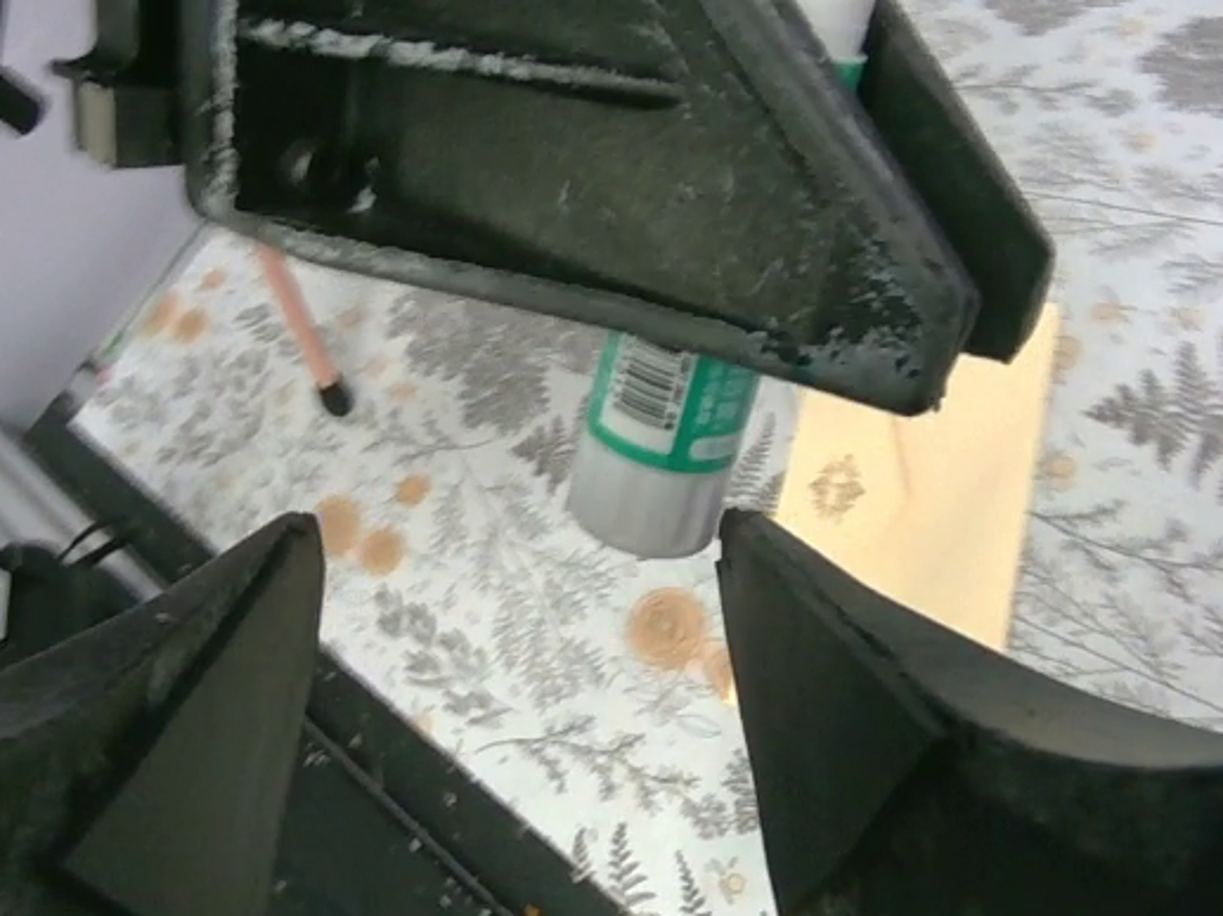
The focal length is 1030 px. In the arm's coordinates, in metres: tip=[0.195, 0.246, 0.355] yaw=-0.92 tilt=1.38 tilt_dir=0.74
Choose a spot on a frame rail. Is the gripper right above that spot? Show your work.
Frame rail: at (457, 824)
Where the gripper would land: (872, 802)
Error right in the image: about -0.198 m
Error up in the image: about 0.000 m
Image right, in the arm's axes = (cos(yaw), sin(yaw)) = (cos(-0.92), sin(-0.92)) = (0.606, -0.796)
Image up, in the arm's axes = (-sin(yaw), cos(yaw)) = (0.796, 0.606)
Move = error right * image right + error up * image up = -0.198 * (0.606, -0.796) + 0.000 * (0.796, 0.606) = (-0.120, 0.158) m
Goal = tip + move = (0.195, 0.246) + (-0.120, 0.158) = (0.075, 0.404) m
Length of the move = sqrt((-0.120)^2 + 0.158^2) = 0.198 m
Lined up (within 0.02 m)? 0.198 >= 0.02, so no
